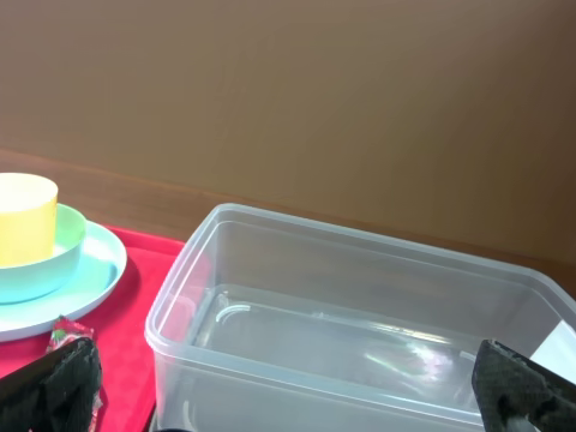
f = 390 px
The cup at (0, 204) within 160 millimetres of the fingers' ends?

Nope.

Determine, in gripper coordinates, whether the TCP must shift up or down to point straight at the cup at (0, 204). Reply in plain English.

To aim directly at the cup at (0, 204), the end effector must shift, in its own frame, down.

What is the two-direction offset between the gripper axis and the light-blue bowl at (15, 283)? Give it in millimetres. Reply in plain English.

The gripper should go 217 millimetres left and 106 millimetres down.

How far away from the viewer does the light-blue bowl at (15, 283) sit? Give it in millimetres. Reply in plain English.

That's 306 millimetres.

